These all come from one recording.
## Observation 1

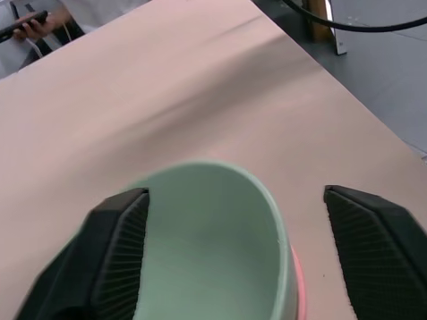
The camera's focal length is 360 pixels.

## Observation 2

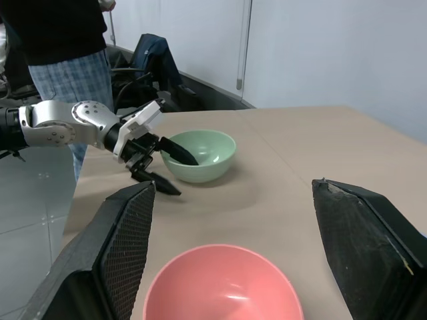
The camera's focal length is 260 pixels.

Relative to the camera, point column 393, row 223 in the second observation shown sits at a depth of 6.5 cm.
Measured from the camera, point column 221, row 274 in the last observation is 28.3 cm away.
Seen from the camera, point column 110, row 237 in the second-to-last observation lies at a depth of 6.9 cm.
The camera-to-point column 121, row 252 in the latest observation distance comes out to 6.8 cm.
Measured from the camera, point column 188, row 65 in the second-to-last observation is 42.2 cm away.
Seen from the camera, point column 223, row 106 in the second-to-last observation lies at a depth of 34.3 cm.
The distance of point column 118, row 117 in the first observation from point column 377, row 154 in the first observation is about 27.4 cm.
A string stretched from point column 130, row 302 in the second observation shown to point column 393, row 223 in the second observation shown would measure 7.4 cm.
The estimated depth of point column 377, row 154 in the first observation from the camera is 24.4 cm.
